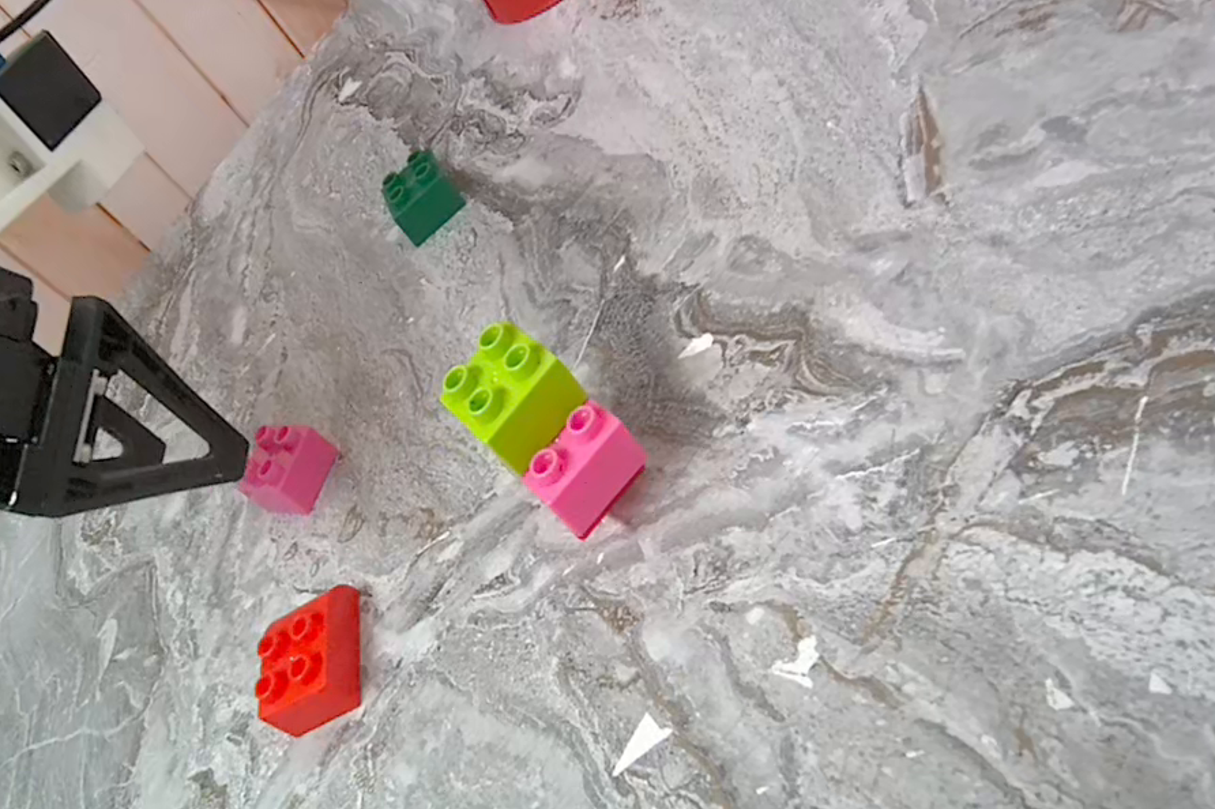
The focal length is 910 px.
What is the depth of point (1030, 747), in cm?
20.9
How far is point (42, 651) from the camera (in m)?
0.482
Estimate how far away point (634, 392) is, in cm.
33.2
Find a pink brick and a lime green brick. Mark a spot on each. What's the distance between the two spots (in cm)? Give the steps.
Pink brick: pixel (591, 459), depth ≈ 27.4 cm
Lime green brick: pixel (510, 391), depth ≈ 27.6 cm
Gap in the image plane ≈ 3.1 cm
Depth gap = 27.6 - 27.4 = 0.2 cm
Distance = √(gap in the image plane² + depth gap²) = √(3.1² + 0.2²) = 3.1 cm
